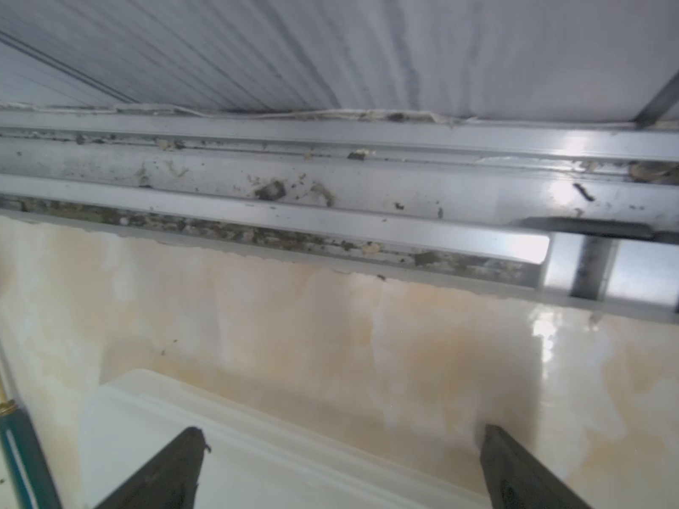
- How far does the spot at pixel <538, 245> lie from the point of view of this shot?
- About 88 millimetres
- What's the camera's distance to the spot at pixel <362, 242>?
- About 111 millimetres
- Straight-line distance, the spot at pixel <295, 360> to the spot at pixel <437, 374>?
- About 54 millimetres
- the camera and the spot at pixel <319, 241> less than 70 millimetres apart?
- No
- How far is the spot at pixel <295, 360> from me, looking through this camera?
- About 113 millimetres
